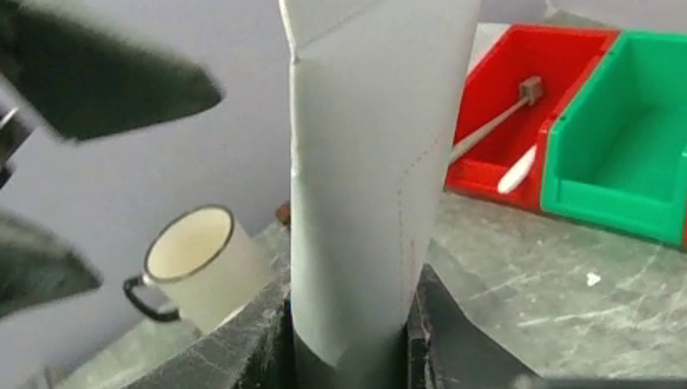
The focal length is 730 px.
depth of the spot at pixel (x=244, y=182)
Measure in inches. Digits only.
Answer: 30.7
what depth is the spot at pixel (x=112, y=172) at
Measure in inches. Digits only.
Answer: 27.9
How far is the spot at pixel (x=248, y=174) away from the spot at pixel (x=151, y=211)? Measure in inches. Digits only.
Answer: 4.2
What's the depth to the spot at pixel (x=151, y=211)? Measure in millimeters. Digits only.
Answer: 744
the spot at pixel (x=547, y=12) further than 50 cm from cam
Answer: yes
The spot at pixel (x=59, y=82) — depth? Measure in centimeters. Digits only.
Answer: 21.9
